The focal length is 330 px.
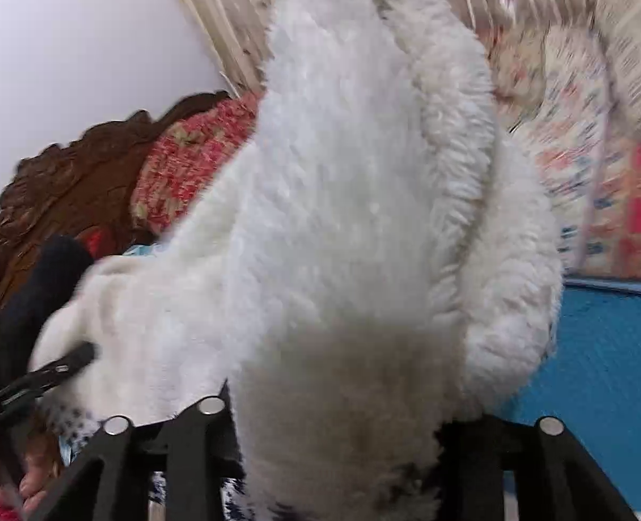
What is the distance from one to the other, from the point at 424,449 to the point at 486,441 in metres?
0.02

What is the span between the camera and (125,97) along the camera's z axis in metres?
0.92

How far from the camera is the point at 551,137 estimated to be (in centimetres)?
31.2

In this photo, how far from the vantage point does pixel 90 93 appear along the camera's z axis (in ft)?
2.70

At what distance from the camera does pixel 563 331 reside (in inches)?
10.92

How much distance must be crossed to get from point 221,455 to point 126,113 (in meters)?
1.25

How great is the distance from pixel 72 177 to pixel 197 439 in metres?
1.07

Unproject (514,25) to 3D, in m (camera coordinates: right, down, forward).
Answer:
(0.457, -0.565, 0.518)

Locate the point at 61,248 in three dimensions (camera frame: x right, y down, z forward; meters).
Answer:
(-0.668, -0.030, 0.639)

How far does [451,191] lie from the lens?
61 mm

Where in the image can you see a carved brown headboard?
(67, 187)

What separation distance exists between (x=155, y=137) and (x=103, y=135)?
192 mm

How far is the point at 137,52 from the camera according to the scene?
0.90 m

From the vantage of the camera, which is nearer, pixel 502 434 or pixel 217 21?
pixel 502 434

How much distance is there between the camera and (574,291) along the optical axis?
29.7 cm

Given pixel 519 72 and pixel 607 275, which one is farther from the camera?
pixel 519 72

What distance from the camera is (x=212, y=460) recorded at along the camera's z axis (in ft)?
0.20

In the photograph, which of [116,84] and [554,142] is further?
[116,84]
